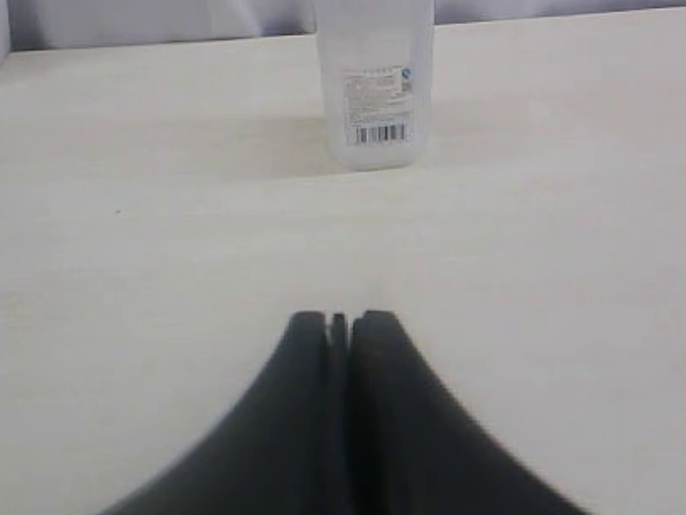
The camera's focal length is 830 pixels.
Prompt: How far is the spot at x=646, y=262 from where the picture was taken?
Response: Around 41.7 centimeters

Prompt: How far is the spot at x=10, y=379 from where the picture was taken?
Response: Around 38.1 centimeters

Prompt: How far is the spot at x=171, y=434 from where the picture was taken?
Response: Around 35.0 centimeters

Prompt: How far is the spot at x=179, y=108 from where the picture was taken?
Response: Around 57.2 centimeters

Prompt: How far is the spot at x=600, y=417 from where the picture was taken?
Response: Around 34.3 centimeters

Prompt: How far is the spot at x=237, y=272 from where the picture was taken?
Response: Around 42.8 centimeters

